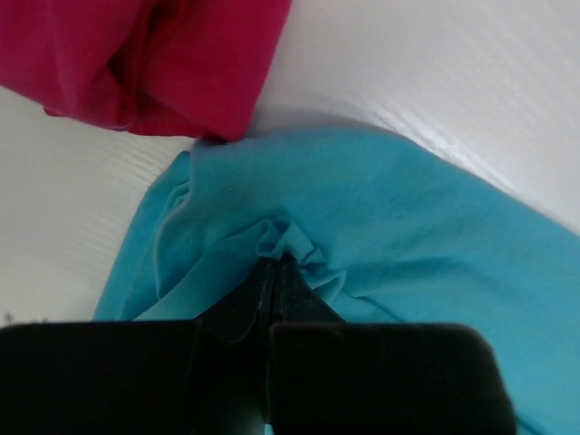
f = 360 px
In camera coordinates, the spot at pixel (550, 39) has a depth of 4.6 inches.
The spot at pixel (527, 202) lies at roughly 5.6 inches from the camera.
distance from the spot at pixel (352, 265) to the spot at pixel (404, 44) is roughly 3.4 inches
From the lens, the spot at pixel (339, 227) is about 5.6 inches away.
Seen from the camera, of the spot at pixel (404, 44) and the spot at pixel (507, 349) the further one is the spot at pixel (507, 349).
